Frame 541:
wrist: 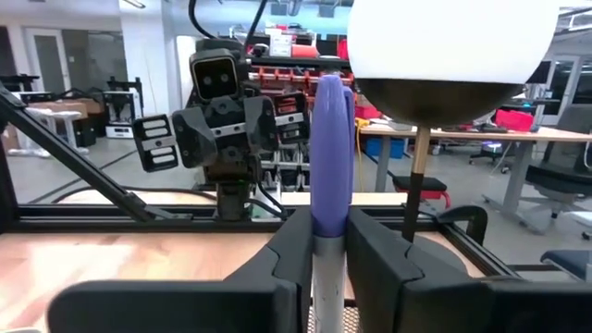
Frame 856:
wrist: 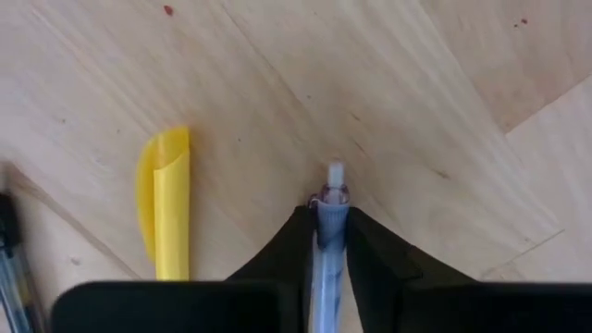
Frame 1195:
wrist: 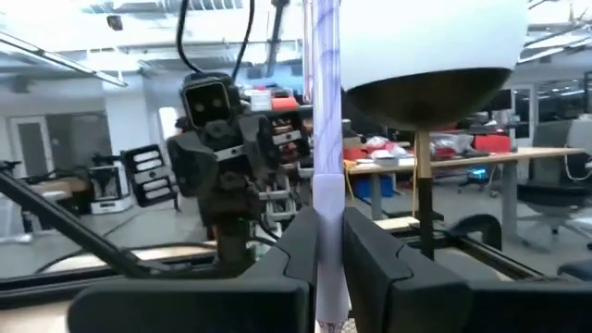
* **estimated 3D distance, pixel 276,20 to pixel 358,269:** 4.46 m.
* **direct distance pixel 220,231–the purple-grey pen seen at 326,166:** 0.39 m.
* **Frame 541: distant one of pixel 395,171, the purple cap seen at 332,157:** Pixel 395,171.
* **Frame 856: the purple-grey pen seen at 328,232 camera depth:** 0.09 m.
